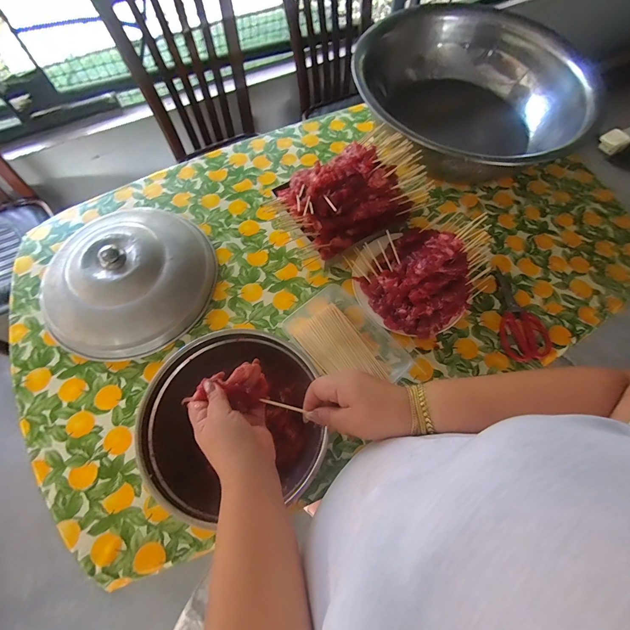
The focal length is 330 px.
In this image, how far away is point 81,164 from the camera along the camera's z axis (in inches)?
48.91

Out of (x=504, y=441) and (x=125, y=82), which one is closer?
(x=504, y=441)

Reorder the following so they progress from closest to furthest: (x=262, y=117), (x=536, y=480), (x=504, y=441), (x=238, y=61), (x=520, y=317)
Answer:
(x=536, y=480)
(x=504, y=441)
(x=520, y=317)
(x=238, y=61)
(x=262, y=117)

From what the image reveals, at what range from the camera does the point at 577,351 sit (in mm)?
1540

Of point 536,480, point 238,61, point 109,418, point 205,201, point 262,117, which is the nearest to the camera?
point 536,480

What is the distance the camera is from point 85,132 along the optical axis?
3.958 feet

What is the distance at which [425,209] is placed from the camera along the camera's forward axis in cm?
83.2

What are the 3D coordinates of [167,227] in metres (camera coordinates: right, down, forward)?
(-0.324, -0.191, 0.715)

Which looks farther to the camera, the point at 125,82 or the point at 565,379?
the point at 125,82

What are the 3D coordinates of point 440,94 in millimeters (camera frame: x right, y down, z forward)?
(375, -660, 979)

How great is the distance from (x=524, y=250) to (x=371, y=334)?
17.84 inches

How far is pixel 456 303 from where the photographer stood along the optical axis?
0.667 meters

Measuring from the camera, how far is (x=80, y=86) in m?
1.203

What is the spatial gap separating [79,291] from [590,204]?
123.3 centimetres

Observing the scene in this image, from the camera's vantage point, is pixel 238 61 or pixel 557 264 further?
pixel 238 61

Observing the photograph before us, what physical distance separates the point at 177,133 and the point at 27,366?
0.973 m

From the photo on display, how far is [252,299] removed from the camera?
714 mm

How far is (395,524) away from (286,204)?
2.111 feet

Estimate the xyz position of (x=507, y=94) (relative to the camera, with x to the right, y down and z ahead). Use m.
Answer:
(0.555, -0.638, 0.944)

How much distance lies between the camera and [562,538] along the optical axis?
6.29 inches

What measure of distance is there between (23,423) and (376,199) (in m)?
0.805

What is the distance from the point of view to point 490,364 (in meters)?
0.679

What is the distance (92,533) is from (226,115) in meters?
1.356
